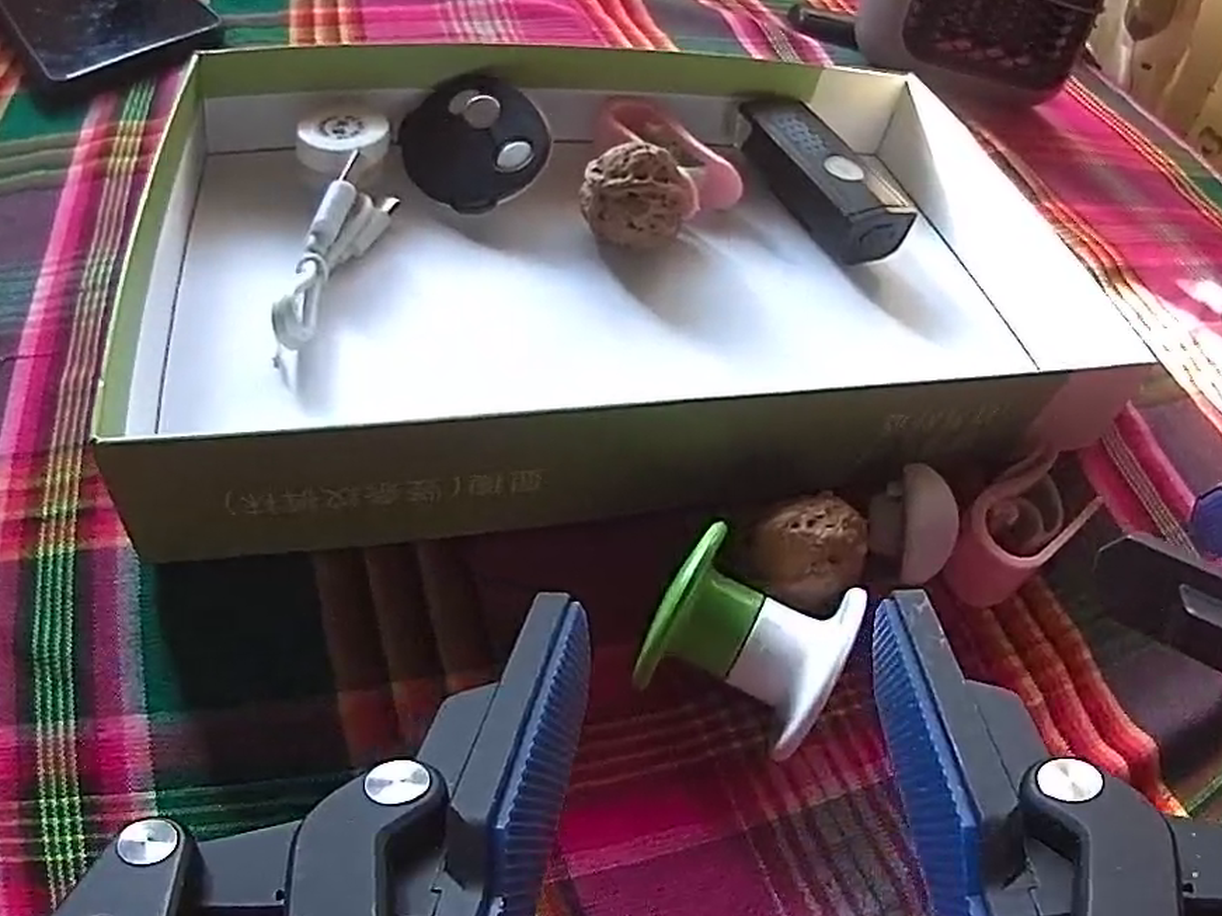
**Question:** If you covered the left half of this photo with your hand, would most of the black remote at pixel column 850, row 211 still be visible?
**Answer:** yes

**Question:** Drag the black remote horizontally toward the nearest side edge of the frame. Which of its sides is at the front, right or left?
**Answer:** right

